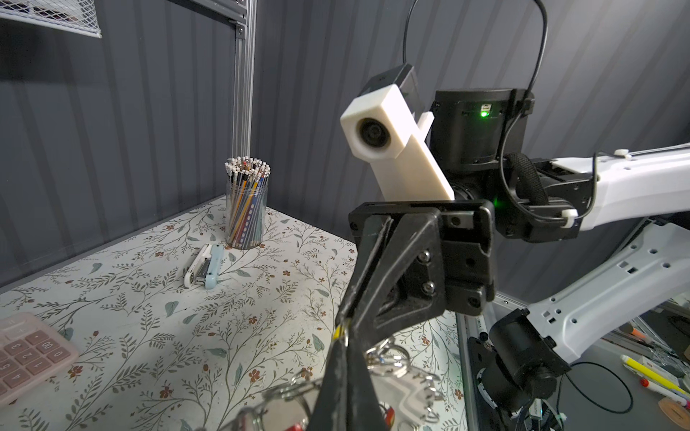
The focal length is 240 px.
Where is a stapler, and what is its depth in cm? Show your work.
Location: (202, 273)
Endpoints: (192, 263), (218, 269)
Apparent span = √((218 - 192)² + (269 - 263)²) = 27 px
True span ≈ 5.1 cm
Distance = focal length × true span / apparent span = 240 × 5.1 / 27 = 45.3 cm
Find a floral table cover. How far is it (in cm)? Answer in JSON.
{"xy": [185, 352], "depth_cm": 35.2}
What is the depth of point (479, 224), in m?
0.154
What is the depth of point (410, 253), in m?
0.142
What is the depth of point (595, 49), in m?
0.447
